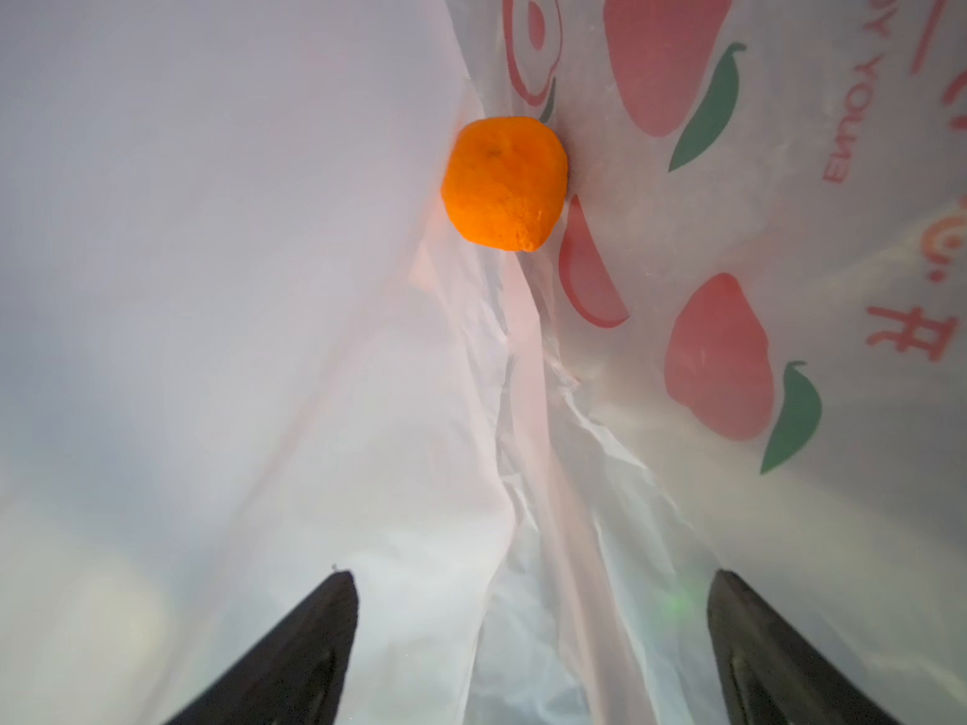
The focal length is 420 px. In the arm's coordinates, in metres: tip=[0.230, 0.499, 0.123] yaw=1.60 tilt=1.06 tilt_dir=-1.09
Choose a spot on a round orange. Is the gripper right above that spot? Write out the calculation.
Round orange: at (505, 183)
Going straight down, the gripper lands at: (815, 381)
Offset right in the image ~ -0.122 m
Offset up in the image ~ 0.020 m
Image right, in the arm's axes = (cos(yaw), sin(yaw)) = (cos(1.60), sin(1.60)) = (-0.029, 1.000)
Image up, in the arm's axes = (-sin(yaw), cos(yaw)) = (-1.000, -0.029)
Move = offset right * image right + offset up * image up = -0.122 * (-0.029, 1.000) + 0.020 * (-1.000, -0.029) = (-0.016, -0.123) m
Goal = tip + move = (0.230, 0.499) + (-0.016, -0.123) = (0.214, 0.376) m
Distance to move = sqrt((-0.016)**2 + (-0.123)**2) = 0.124 m
Lined up (within 0.02 m)? 0.124 >= 0.02, so no
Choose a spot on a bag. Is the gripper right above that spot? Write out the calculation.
Bag: at (190, 322)
Going straight down, the gripper lands at: (815, 381)
Offset right in the image ~ -0.362 m
Offset up in the image ~ -0.155 m, ignoring height (the point only appears above the landing spot because of the viewpoint)
Image right, in the arm's axes = (cos(yaw), sin(yaw)) = (cos(1.60), sin(1.60)) = (-0.029, 1.000)
Image up, in the arm's axes = (-sin(yaw), cos(yaw)) = (-1.000, -0.029)
Move = offset right * image right + offset up * image up = -0.362 * (-0.029, 1.000) + (-0.155) * (-1.000, -0.029) = (0.165, -0.358) m
Goal = tip + move = (0.230, 0.499) + (0.165, -0.358) = (0.395, 0.141) m
Distance to move = sqrt(0.165**2 + (-0.358)**2) = 0.394 m
Lined up (within 0.02 m)? 0.394 >= 0.02, so no
